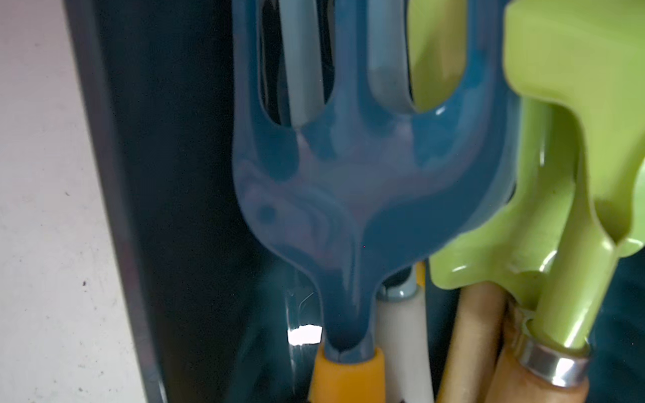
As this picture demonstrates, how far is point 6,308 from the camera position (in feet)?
0.506

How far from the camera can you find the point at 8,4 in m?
0.132

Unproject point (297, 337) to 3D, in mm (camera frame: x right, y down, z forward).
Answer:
(-10, 55, 141)

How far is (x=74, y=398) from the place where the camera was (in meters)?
0.160

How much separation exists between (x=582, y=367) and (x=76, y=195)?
180mm

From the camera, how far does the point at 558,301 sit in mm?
79

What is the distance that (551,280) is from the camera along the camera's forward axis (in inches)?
3.24

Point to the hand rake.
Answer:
(353, 197)

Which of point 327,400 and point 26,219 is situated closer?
point 327,400

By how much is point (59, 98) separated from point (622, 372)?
9.15 inches

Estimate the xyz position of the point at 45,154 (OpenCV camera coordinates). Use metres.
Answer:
(-0.105, -0.016, 0.140)

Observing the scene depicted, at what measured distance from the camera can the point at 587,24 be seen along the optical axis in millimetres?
71

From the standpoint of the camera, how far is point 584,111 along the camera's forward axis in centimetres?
7.5

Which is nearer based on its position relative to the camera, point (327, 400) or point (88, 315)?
point (327, 400)

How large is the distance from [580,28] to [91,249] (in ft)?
0.578

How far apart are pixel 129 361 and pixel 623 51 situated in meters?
0.200

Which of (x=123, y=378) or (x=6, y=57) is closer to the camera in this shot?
(x=6, y=57)

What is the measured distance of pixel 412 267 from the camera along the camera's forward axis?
0.314 ft
